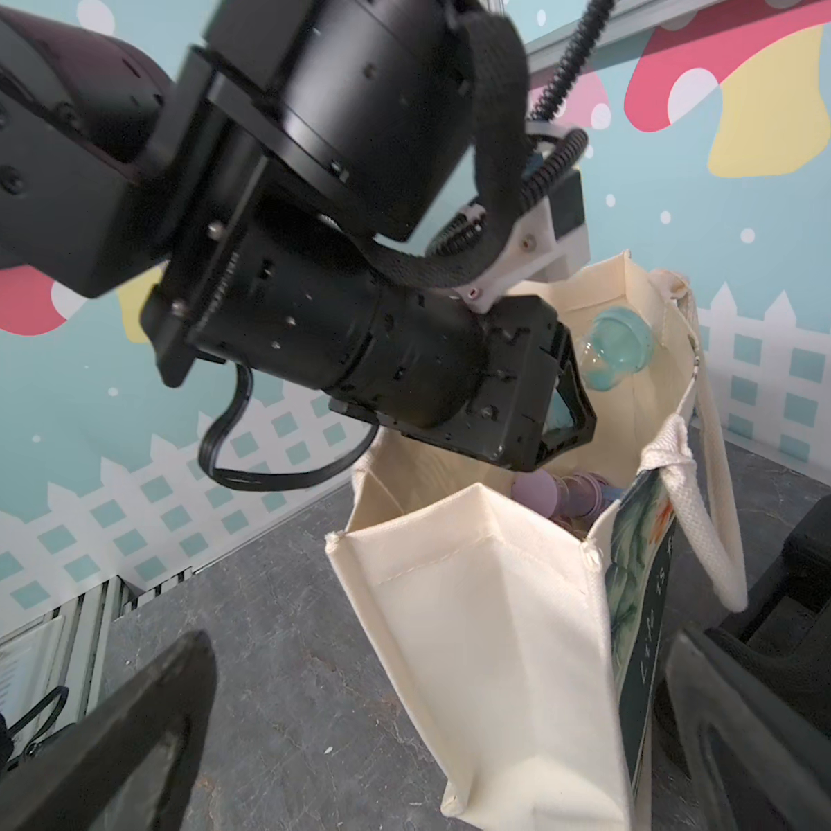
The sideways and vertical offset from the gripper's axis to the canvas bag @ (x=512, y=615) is 32 mm to the right and 100 mm down.
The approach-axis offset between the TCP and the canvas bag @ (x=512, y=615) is 97 mm.
